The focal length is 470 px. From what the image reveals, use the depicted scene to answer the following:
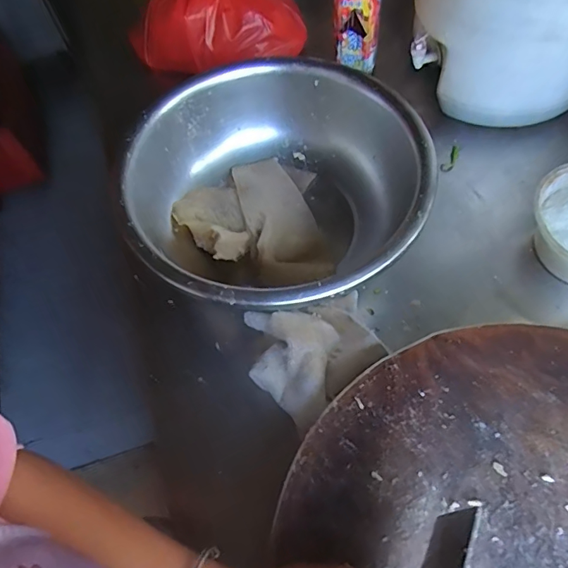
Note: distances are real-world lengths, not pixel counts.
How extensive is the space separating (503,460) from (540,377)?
0.089 m

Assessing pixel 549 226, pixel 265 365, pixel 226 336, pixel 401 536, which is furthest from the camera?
pixel 226 336

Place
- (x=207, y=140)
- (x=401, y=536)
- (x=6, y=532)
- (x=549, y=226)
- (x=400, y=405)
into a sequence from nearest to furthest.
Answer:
(x=6, y=532) < (x=401, y=536) < (x=400, y=405) < (x=549, y=226) < (x=207, y=140)

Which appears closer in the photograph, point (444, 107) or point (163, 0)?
point (444, 107)

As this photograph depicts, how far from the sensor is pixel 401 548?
38.8cm

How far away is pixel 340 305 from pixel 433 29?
0.419 metres

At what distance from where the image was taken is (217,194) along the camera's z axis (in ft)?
2.232

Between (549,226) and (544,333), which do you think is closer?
(544,333)

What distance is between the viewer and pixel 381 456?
422 millimetres

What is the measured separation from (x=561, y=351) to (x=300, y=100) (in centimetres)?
45.9

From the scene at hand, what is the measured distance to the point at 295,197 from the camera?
0.651 metres

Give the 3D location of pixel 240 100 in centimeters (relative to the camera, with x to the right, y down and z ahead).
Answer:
(-6.1, -25.9, 65.7)

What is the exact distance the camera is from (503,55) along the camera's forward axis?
1.974 feet

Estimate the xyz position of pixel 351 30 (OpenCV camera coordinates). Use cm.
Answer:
(10.7, -39.7, 72.9)

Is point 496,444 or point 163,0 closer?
point 496,444

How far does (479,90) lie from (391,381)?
0.451m

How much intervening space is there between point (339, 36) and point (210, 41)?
0.221 meters

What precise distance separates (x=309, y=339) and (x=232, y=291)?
10.3 centimetres

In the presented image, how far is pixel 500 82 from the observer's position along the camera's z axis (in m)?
0.634

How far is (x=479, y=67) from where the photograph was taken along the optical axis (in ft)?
2.054

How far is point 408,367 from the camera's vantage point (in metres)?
0.459

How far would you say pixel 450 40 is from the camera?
2.049 feet

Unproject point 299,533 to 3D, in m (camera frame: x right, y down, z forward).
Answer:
(0.013, 0.211, 0.393)
